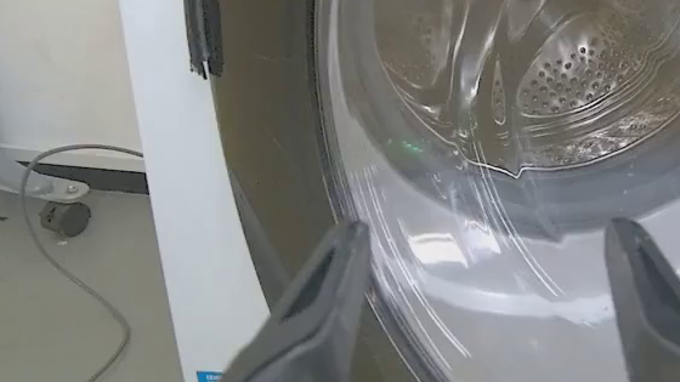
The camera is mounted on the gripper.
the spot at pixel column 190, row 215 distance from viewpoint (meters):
0.501
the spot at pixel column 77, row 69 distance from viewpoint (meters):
1.057
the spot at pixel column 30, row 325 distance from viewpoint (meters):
0.872
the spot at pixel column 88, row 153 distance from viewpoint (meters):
1.125
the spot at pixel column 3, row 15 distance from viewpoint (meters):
1.031
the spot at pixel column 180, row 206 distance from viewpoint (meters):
0.498
